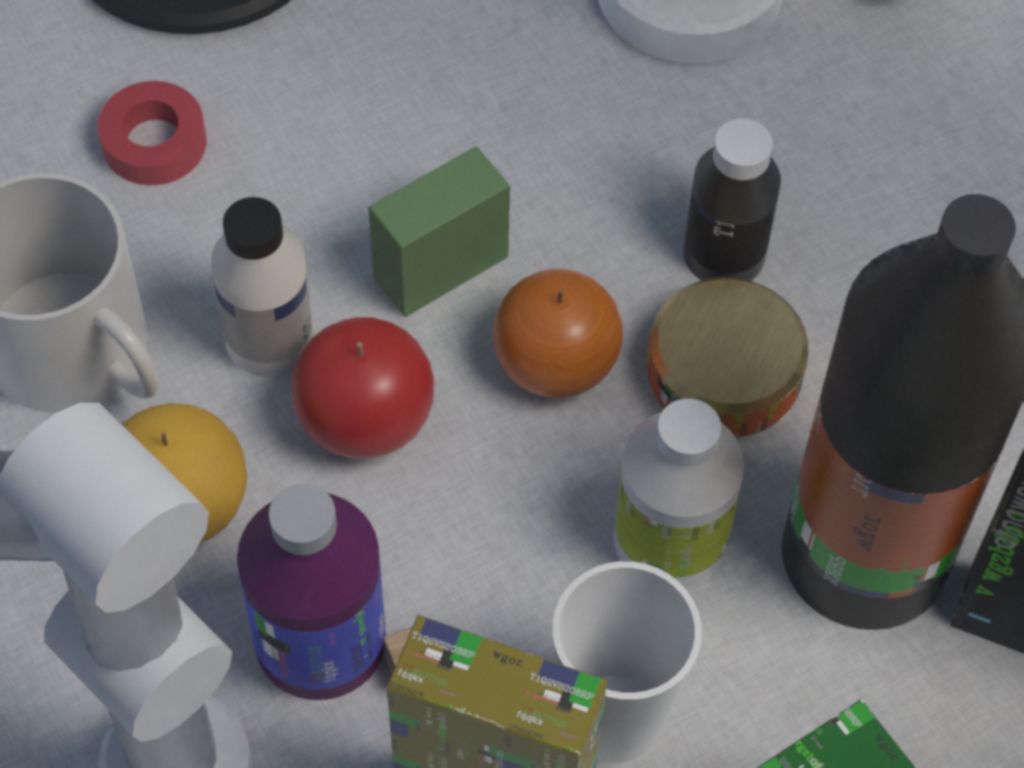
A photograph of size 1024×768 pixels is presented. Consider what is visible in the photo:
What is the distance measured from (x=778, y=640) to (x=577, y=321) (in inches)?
7.66

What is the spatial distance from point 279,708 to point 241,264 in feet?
0.74

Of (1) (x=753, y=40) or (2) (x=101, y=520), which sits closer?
(2) (x=101, y=520)

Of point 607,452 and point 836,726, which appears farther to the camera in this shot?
point 607,452

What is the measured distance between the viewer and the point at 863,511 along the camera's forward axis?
3.534 feet

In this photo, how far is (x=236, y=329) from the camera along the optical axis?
121.5 cm

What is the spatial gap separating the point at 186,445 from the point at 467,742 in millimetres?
246

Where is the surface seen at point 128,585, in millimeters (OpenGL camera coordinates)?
(-145, -76, -870)

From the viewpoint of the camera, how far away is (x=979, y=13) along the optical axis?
1.38 m

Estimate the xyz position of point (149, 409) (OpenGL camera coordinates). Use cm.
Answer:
(-18.5, -1.3, -117.3)

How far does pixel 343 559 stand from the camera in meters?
1.07

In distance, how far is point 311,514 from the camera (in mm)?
1050

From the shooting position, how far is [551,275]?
47.88 inches

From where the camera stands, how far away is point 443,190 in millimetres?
1226

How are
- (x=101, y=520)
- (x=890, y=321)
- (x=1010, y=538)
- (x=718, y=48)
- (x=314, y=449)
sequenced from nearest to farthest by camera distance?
(x=101, y=520) < (x=890, y=321) < (x=1010, y=538) < (x=314, y=449) < (x=718, y=48)

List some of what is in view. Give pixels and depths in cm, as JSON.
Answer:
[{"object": "bottle", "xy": [261, 289], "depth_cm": 117.8}]

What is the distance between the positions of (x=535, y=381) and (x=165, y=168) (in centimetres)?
25.7

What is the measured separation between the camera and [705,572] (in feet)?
3.89
